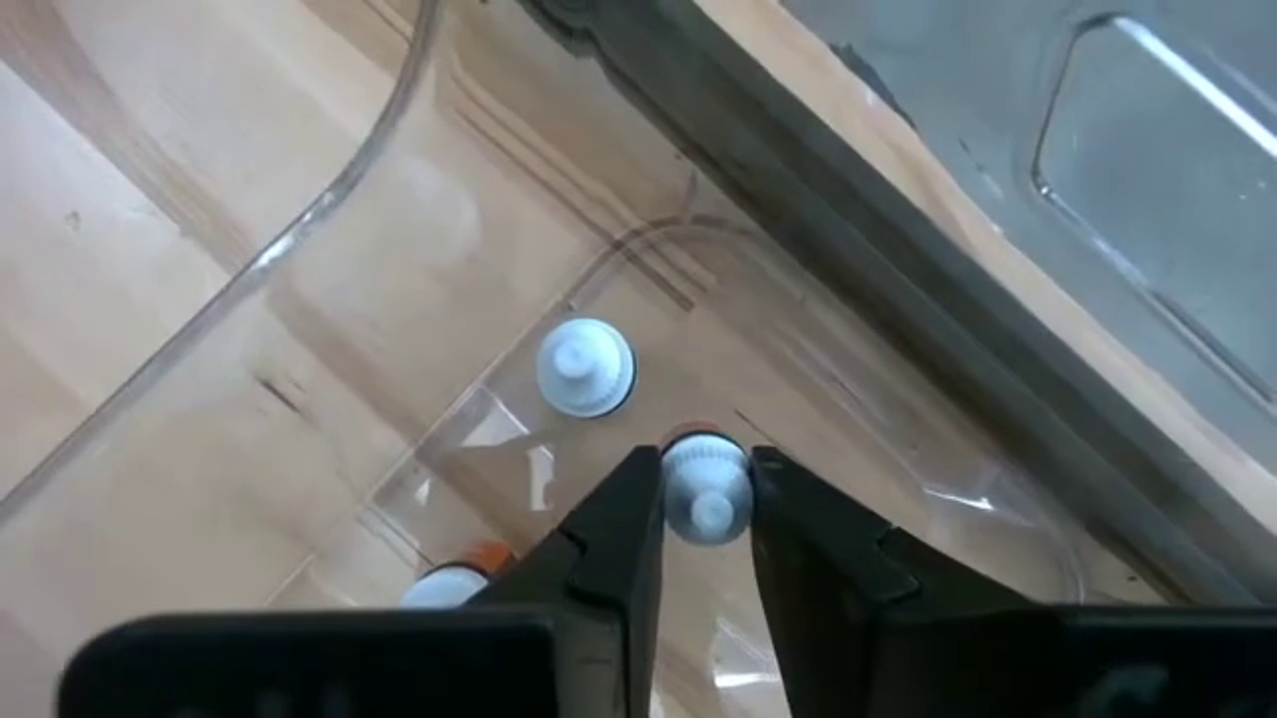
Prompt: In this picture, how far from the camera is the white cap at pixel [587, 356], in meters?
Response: 0.103m

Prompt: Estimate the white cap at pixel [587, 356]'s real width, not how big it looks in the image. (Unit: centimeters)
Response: 1.7cm

